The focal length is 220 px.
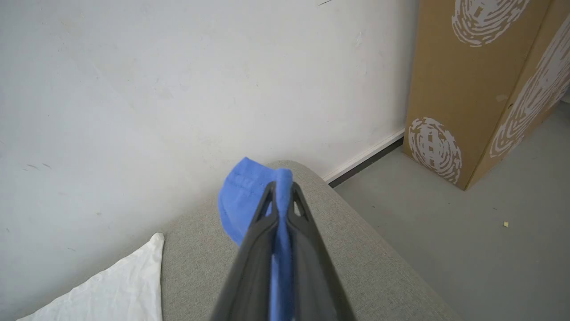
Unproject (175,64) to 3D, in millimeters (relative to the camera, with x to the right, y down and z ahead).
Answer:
(-199, -174, 397)

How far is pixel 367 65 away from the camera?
1.940 feet

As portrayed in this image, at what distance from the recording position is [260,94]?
1.653ft

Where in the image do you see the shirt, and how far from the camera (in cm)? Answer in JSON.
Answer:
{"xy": [111, 285], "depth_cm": 37.5}

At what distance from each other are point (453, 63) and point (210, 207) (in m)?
0.640

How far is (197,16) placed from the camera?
1.223 ft

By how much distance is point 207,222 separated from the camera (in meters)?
0.419

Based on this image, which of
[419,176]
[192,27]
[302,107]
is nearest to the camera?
[192,27]

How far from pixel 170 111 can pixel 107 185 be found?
0.216 m

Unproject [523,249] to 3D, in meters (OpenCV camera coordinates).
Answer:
(0.606, 0.228, 0.514)

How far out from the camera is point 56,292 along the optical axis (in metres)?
0.540

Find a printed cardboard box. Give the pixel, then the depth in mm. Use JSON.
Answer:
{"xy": [467, 89], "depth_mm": 503}

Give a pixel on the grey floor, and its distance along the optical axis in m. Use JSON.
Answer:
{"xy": [467, 244], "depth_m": 0.565}

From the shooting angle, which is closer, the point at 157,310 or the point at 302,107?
the point at 157,310

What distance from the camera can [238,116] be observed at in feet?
1.668

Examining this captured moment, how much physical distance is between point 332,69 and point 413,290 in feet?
1.586

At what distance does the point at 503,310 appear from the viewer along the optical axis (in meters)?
0.454

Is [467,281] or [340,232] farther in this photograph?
[467,281]

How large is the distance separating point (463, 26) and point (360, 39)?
21.2cm

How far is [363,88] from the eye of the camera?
24.79 inches
